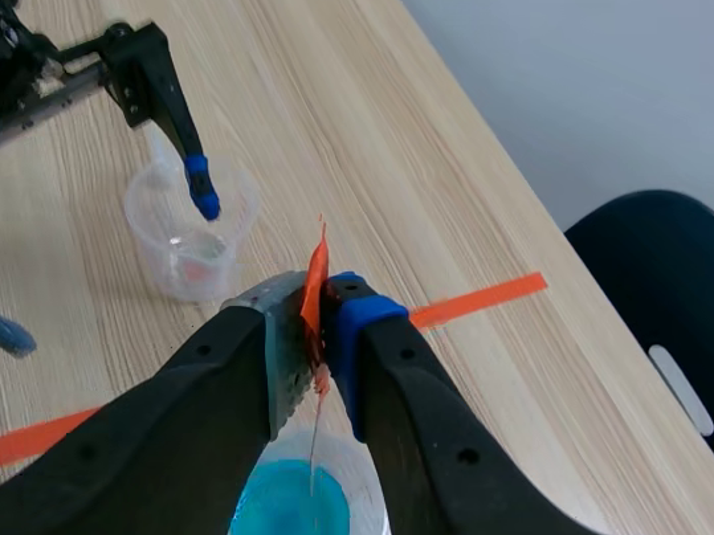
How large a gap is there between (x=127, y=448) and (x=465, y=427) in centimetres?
4.3

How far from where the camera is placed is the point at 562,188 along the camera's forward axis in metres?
1.14

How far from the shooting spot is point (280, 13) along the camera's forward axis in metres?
0.66

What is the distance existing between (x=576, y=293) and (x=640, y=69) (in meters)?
0.57

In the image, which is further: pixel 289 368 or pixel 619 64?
pixel 619 64

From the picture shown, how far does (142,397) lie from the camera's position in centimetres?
7.4

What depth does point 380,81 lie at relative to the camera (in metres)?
0.64

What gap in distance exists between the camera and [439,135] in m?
0.62

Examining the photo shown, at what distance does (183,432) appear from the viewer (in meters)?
0.07

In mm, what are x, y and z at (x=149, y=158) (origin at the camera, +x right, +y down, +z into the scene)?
(-196, -103, 495)

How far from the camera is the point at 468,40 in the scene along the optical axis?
3.014 ft

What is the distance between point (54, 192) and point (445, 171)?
38.8cm

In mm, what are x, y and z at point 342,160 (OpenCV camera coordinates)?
(-15, -113, 556)

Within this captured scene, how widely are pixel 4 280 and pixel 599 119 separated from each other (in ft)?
3.23

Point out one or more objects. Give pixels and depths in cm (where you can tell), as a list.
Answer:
- blue beaker (286,519)
- empty beaker (191,227)
- plate (321,453): 39.2 cm

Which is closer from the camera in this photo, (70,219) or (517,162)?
(70,219)

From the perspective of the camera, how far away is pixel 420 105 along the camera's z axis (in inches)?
25.01

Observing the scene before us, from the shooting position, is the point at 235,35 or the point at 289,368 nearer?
the point at 289,368
